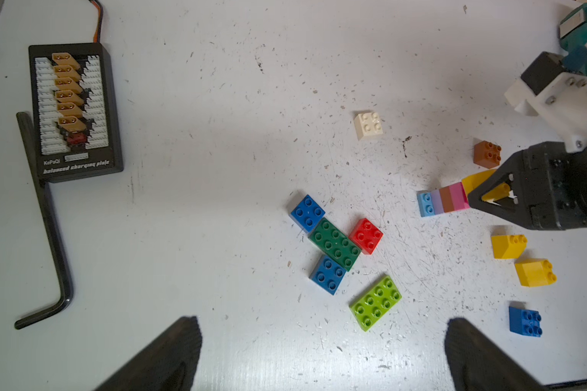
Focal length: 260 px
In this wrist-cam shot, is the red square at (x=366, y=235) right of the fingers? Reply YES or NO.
YES

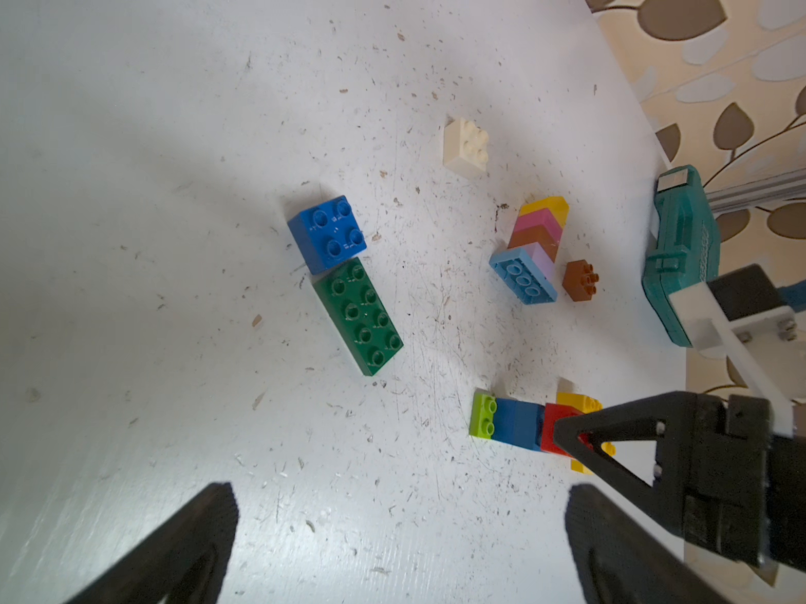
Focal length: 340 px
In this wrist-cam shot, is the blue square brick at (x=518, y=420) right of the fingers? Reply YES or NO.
YES

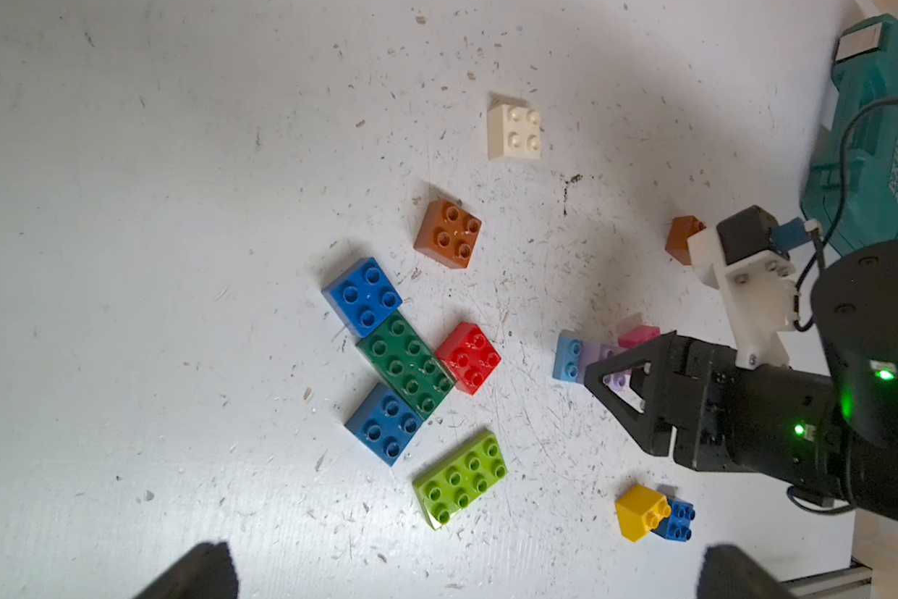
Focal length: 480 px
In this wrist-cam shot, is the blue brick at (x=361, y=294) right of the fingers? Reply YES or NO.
NO

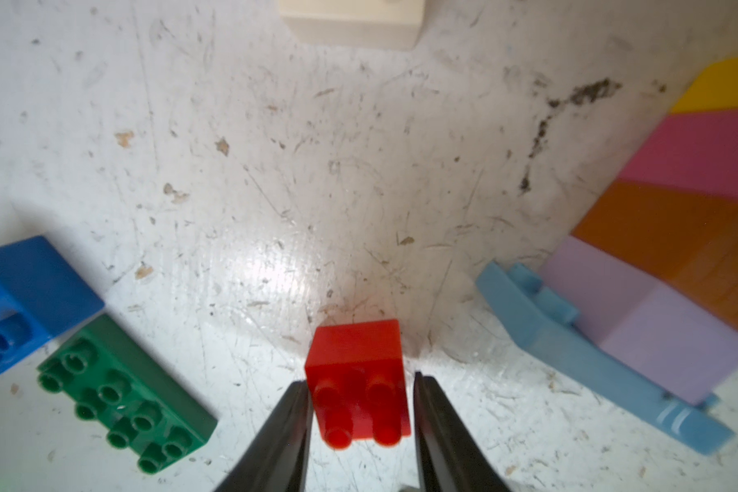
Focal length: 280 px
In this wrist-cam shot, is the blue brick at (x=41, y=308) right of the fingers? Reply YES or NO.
NO

